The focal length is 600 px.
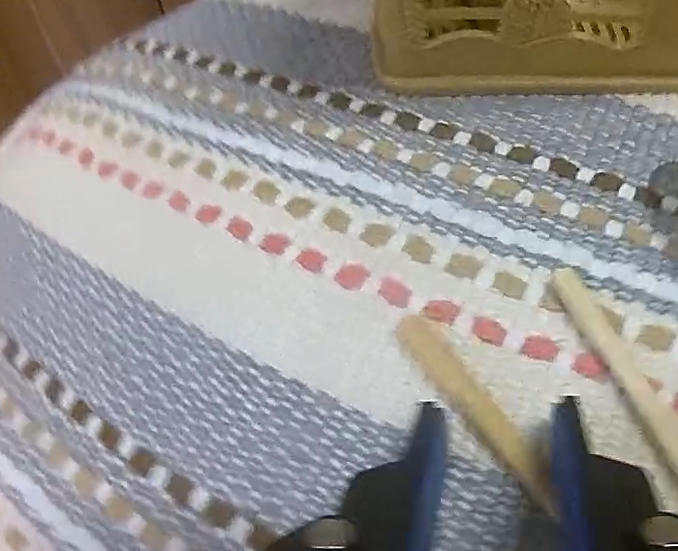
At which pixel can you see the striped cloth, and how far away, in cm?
[211,311], 16.0 cm

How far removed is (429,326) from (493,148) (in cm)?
6.1

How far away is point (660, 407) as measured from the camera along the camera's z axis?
119 mm

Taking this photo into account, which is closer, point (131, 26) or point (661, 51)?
point (661, 51)

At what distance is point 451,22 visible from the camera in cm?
16.6

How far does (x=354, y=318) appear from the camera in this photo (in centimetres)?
15.0

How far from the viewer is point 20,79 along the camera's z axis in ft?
1.595

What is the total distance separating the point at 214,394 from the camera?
14.7 centimetres

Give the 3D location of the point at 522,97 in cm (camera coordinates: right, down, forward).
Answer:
(5.7, -5.8, 18.0)

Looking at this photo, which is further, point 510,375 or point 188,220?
point 188,220

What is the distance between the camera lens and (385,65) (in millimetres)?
186

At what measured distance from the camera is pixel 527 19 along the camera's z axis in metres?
0.159

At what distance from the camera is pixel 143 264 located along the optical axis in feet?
0.570

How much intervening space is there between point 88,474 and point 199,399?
3.8cm

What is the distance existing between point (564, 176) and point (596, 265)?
0.101ft

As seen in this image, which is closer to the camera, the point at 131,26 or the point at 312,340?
the point at 312,340

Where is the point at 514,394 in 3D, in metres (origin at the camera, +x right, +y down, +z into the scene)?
(0.039, 0.027, 0.130)

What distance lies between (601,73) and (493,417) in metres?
0.117
